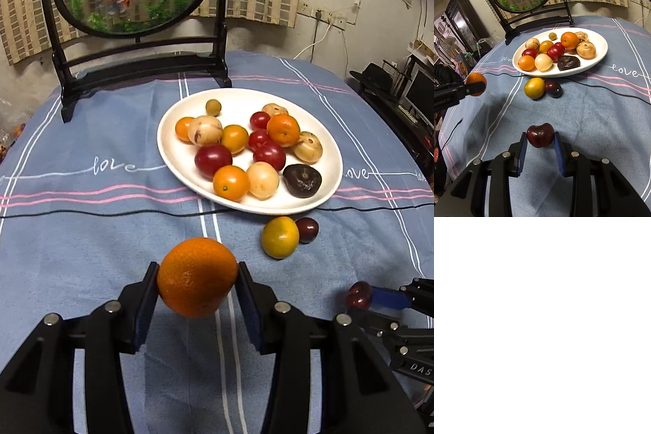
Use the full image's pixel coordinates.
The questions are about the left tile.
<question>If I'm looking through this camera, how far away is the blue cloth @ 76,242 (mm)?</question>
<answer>Roughly 206 mm from the viewpoint.</answer>
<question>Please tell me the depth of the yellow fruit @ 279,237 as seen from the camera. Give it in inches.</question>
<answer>Depth: 7.3 in.</answer>
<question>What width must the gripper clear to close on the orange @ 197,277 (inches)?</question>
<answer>Approximately 1.5 in.</answer>
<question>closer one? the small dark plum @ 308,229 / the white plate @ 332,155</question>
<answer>The small dark plum is the nearer one.</answer>
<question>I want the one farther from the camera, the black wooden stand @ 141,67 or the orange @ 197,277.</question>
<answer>The black wooden stand, it's more distant.</answer>
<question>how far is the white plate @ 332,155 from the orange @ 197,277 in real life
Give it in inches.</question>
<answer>Around 10.6 in.</answer>
